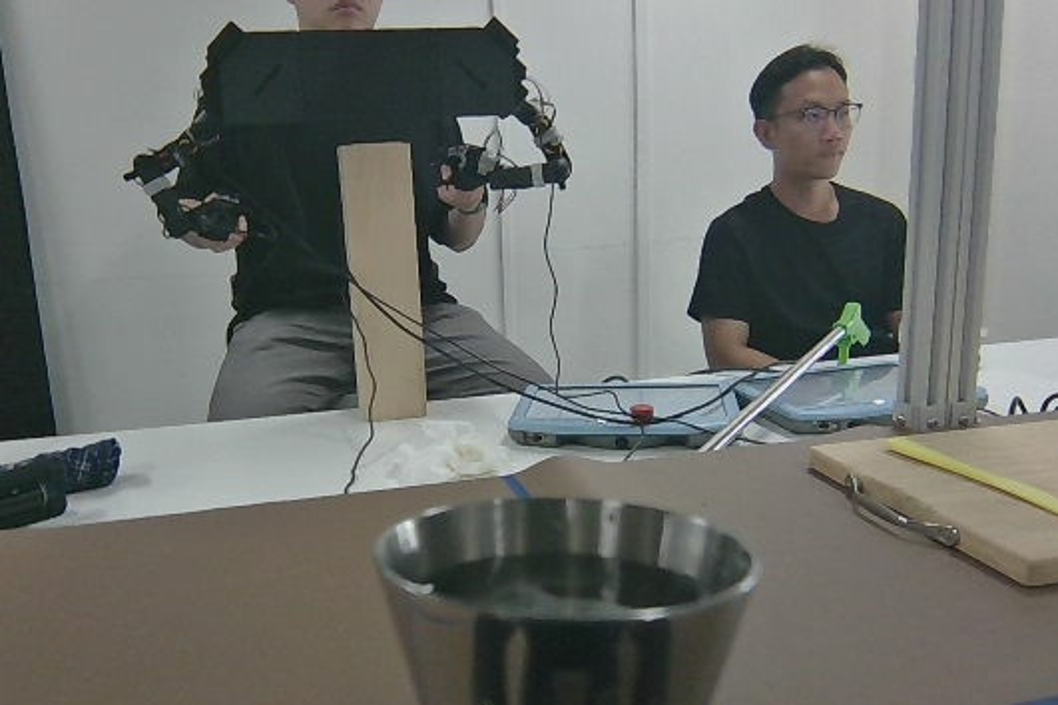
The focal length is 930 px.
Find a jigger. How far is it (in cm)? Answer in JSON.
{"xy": [562, 670], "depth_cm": 13.1}
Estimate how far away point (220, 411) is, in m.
1.48
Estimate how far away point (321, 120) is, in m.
1.26
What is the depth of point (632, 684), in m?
0.13
